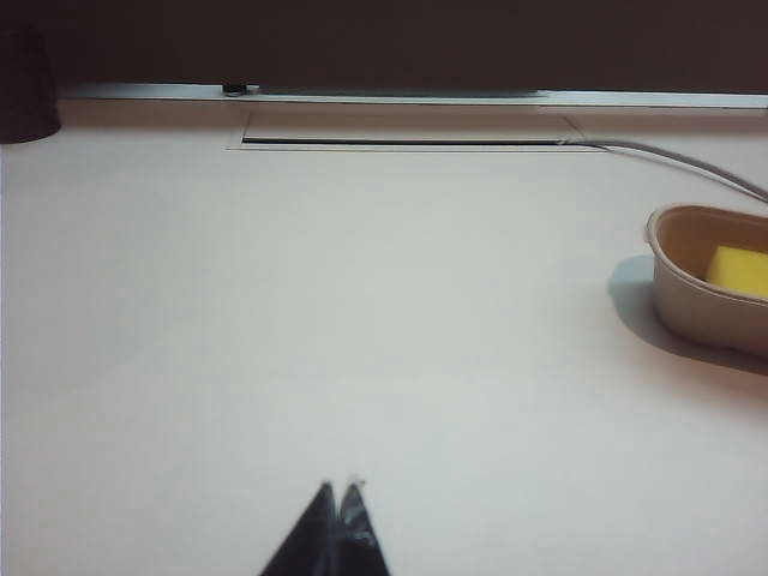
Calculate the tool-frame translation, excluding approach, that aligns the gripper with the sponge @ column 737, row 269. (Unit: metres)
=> Right 0.214 m, down 0.070 m
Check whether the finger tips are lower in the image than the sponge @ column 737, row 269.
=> Yes
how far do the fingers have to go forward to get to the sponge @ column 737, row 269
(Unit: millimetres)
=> Approximately 232 mm
